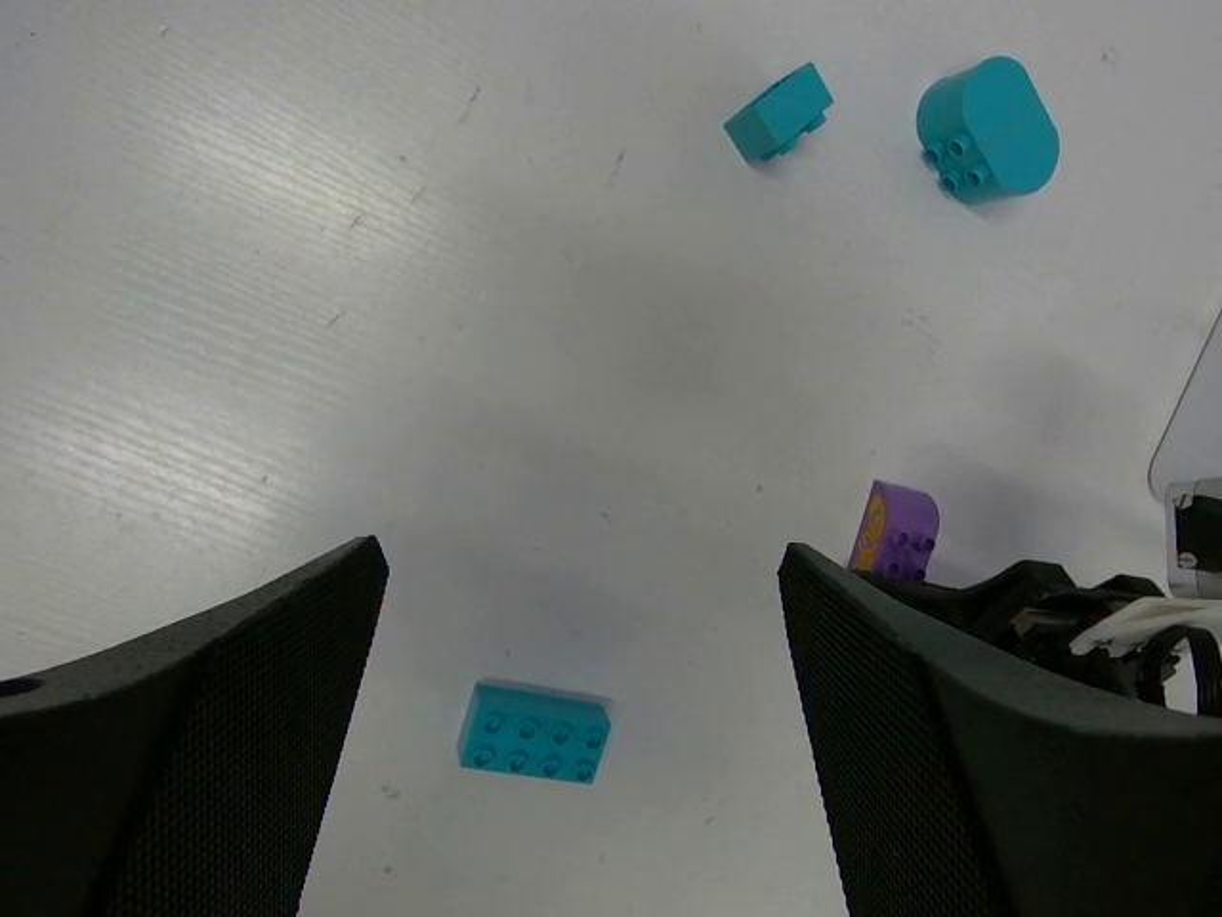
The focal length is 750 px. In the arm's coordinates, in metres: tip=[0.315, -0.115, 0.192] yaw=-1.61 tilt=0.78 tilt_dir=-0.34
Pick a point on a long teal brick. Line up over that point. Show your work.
Long teal brick: pixel (537, 730)
Where the gripper would land: (480, 446)
Gap right in the picture ~ 0.021 m
Gap up in the picture ~ -0.124 m
Picture right, in the arm's axes = (cos(yaw), sin(yaw)) = (cos(-1.61), sin(-1.61)) = (-0.039, -0.999)
Picture up, in the arm's axes = (-sin(yaw), cos(yaw)) = (0.999, -0.039)
Move = gap right * picture right + gap up * picture up = 0.021 * (-0.039, -0.999) + (-0.124) * (0.999, -0.039) = (-0.125, -0.016) m
Goal = tip + move = (0.315, -0.115) + (-0.125, -0.016) = (0.190, -0.131) m
Length of the move = sqrt((-0.125)**2 + (-0.016)**2) = 0.126 m
Already lined up (within 0.02 m)? 0.126 >= 0.02, so no
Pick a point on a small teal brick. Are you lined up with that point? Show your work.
Small teal brick: pixel (778, 113)
Where the gripper would land: (480, 446)
Gap right in the picture ~ 0.116 m
Gap up in the picture ~ 0.136 m
Picture right, in the arm's axes = (cos(yaw), sin(yaw)) = (cos(-1.61), sin(-1.61)) = (-0.039, -0.999)
Picture up, in the arm's axes = (-sin(yaw), cos(yaw)) = (0.999, -0.039)
Move = gap right * picture right + gap up * picture up = 0.116 * (-0.039, -0.999) + 0.136 * (0.999, -0.039) = (0.131, -0.121) m
Goal = tip + move = (0.315, -0.115) + (0.131, -0.121) = (0.446, -0.236) m
Length of the move = sqrt(0.131**2 + (-0.121)**2) = 0.178 m
Lined up (within 0.02 m)? 0.178 >= 0.02, so no
